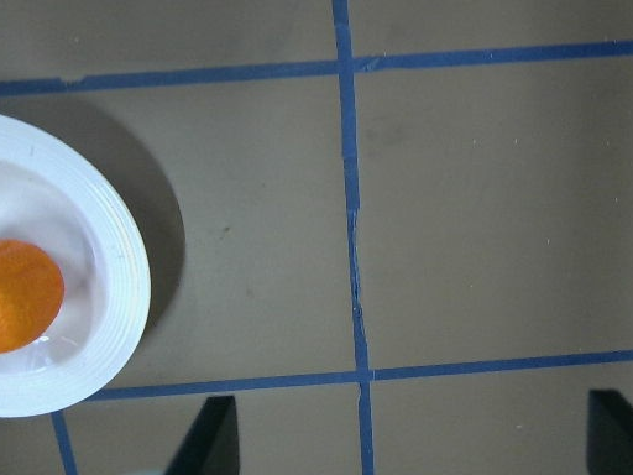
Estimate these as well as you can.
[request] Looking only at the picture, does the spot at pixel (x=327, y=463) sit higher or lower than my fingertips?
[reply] lower
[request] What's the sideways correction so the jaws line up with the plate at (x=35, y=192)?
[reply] 23.9 centimetres left
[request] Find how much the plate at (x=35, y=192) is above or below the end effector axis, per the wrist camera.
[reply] 3.6 centimetres up
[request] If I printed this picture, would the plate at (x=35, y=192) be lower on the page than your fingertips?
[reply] no
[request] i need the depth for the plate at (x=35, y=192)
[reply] 39.2 centimetres
